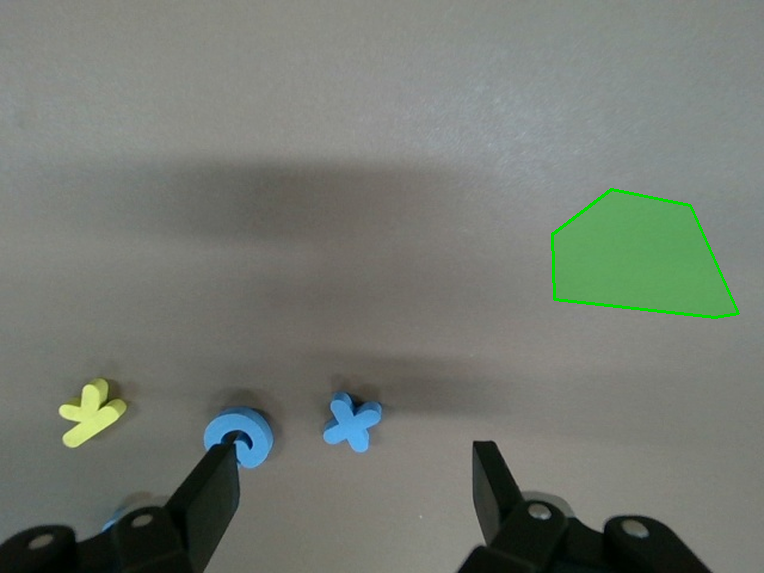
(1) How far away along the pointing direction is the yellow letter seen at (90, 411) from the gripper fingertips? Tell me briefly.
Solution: About 57mm, forward only.
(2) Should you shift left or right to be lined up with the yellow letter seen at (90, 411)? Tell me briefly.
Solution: My answer: left.
